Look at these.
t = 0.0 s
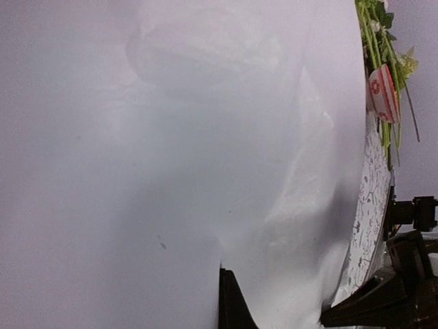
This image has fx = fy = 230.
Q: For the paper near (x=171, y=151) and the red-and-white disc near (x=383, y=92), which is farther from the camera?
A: The red-and-white disc is the more distant one.
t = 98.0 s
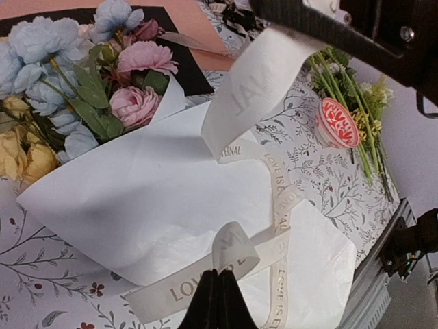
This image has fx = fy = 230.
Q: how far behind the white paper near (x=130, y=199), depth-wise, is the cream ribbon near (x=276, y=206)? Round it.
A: Approximately 3 inches.
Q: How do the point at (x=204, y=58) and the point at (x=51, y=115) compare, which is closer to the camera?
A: The point at (x=51, y=115).
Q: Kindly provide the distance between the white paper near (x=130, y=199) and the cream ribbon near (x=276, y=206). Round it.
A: Approximately 7 inches.
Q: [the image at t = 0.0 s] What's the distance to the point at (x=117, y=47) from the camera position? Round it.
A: I'd estimate 3 inches.
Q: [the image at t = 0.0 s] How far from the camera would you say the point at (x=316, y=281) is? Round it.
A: Maybe 6 inches.
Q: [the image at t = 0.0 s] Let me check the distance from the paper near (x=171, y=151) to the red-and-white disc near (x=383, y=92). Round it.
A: I get 15 inches.
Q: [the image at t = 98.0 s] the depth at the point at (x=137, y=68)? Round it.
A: Looks like 9 inches.
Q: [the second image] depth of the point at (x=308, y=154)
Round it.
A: Roughly 16 inches from the viewpoint.
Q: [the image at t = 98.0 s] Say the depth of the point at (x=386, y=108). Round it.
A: Roughly 22 inches.
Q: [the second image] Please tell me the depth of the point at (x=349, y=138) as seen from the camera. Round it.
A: The depth is 17 inches.
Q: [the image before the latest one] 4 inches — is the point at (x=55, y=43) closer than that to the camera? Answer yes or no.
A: yes
